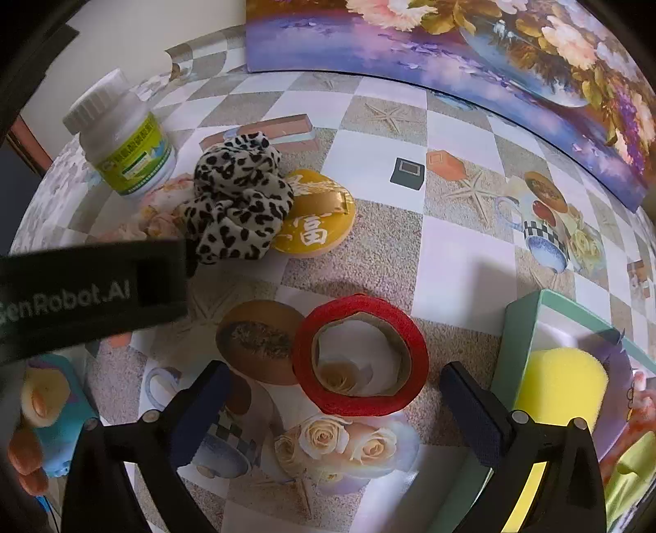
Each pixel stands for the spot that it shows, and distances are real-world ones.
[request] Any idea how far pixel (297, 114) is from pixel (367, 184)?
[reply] Roughly 0.098 m
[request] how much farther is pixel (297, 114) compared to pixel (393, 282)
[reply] Roughly 0.045 m
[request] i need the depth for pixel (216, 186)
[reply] Roughly 0.095 m
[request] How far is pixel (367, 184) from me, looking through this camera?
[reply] Roughly 0.143 m
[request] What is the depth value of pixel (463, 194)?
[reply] Roughly 0.141 m
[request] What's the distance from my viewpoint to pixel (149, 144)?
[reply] Roughly 0.117 m
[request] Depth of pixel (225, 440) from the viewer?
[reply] Roughly 0.101 m
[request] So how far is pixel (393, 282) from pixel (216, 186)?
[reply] Roughly 0.096 m
